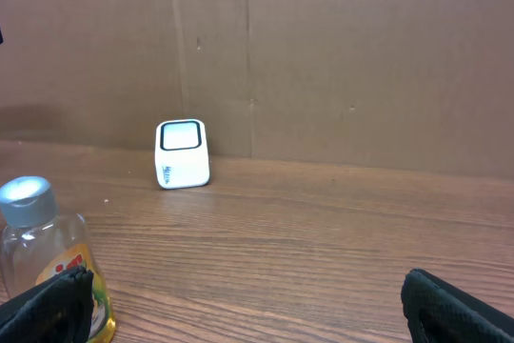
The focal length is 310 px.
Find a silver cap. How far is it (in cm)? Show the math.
Location: (26, 200)
Opposite edges: (18, 178), (35, 225)
Size in pixels = √((35 - 18)² + (225 - 178)²) = 50 px
Actual size ≈ 3.4 cm
Distance = focal length · actual size / size in pixels = 310 · 3.4 / 50 = 21.1 cm
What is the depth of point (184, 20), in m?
0.58
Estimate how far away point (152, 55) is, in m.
0.62
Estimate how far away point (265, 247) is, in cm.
39.4
